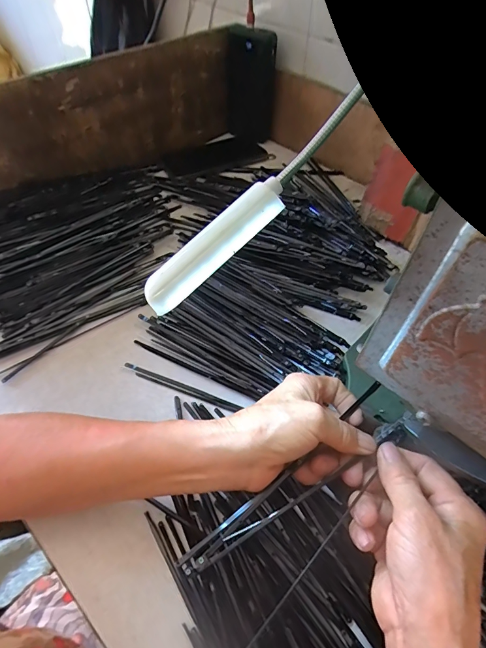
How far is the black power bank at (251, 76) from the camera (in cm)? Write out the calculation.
Edge pixels: (255, 27), (249, 142)
Real size ≈ 18.5 cm
Size in the image = √((255 - 249)² + (142 - 27)²) = 115 px
Focal length ≈ 370 px
Distance from the camera = focal length · real size / size in the image = 370 · 18.5 / 115 = 59.5 cm
